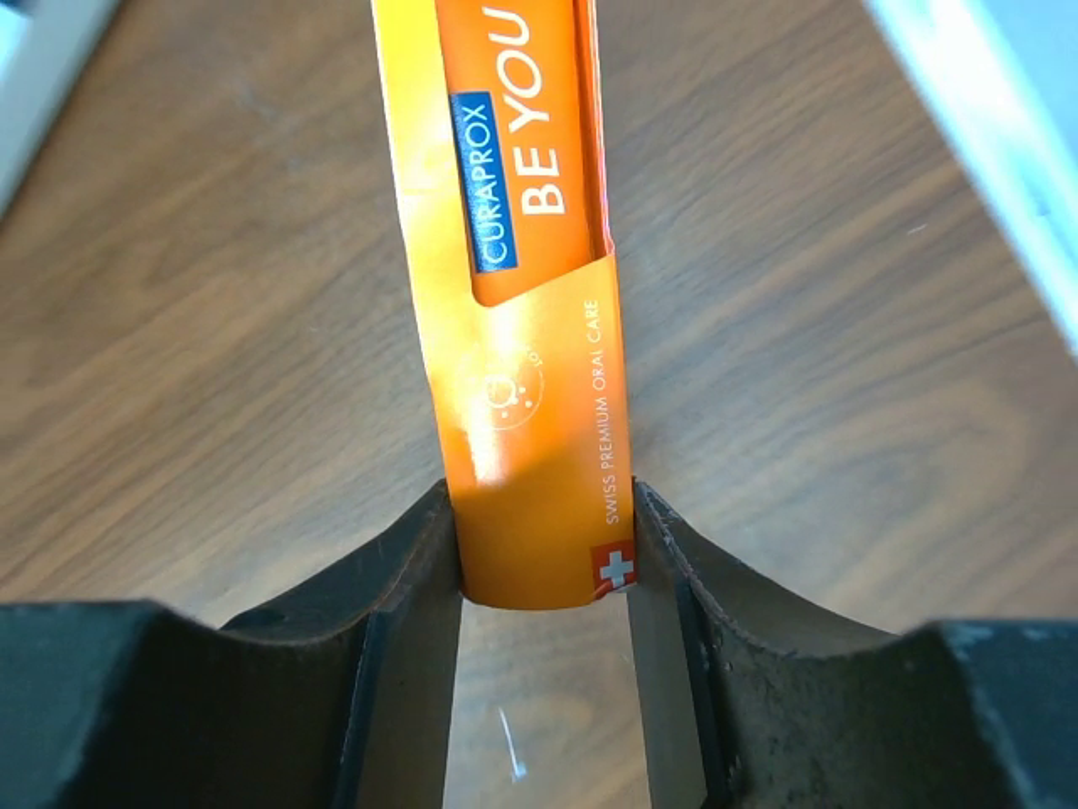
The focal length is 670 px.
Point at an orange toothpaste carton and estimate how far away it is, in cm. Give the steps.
Position in the image: (489, 83)
Endpoints: (417, 308), (617, 290)
Size in pixels = √((617 - 417)² + (308 - 290)²) = 201 px
Physical size ≈ 3.8 cm
Depth = focal length × physical size / size in pixels = 670 × 3.8 / 201 = 12.7 cm
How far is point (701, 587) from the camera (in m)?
0.085
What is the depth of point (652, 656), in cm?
10.2
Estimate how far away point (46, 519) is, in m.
0.236
